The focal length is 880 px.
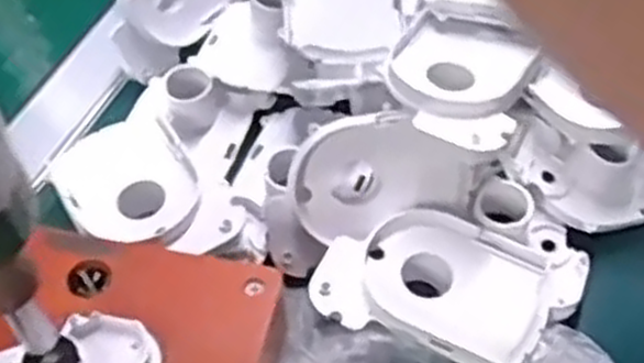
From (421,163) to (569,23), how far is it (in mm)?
172

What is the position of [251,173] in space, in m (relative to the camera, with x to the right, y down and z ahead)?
(-0.037, -0.004, 0.461)

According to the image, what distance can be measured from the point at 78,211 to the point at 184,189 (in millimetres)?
51

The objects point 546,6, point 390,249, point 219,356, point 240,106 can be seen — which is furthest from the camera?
point 240,106

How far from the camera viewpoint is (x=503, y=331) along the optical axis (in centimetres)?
38.9

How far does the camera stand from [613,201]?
0.43 metres

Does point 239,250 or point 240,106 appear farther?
point 240,106

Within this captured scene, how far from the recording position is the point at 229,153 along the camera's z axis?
47.1 cm

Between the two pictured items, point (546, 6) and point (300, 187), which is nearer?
point (546, 6)

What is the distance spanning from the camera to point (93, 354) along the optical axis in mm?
336

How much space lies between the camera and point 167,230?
1.383ft

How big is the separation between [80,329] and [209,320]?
4.9 centimetres

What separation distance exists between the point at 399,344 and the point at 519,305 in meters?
0.06

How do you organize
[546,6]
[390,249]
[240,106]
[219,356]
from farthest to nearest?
[240,106]
[390,249]
[219,356]
[546,6]

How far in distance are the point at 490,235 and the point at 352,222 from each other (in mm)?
66

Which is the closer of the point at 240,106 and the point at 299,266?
the point at 299,266

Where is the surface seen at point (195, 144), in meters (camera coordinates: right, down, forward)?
(-0.067, -0.019, 0.472)

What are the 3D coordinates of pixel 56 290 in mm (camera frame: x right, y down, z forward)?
(-106, 44, 354)

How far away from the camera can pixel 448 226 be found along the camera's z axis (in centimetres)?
41.6

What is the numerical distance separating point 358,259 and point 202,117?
132 mm

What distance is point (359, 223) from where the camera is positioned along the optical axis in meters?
0.43

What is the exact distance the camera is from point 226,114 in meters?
0.48

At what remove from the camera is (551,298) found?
1.347 feet
